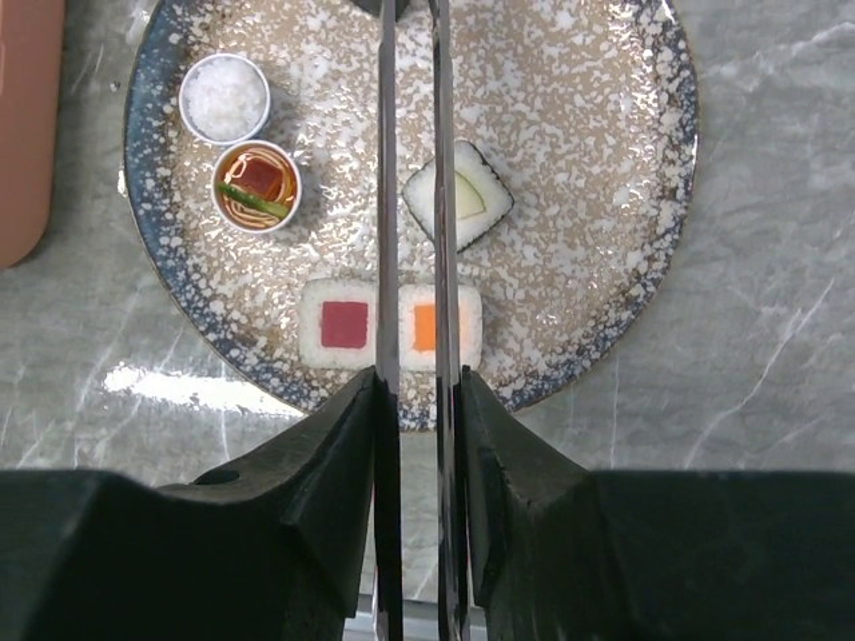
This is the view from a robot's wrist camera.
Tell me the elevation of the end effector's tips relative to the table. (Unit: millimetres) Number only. 123
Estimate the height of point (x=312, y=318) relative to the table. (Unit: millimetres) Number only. 35
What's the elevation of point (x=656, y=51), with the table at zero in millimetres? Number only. 17
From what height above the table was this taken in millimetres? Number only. 271
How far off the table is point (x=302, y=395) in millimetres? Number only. 21
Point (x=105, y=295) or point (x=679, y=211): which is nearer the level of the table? point (x=105, y=295)
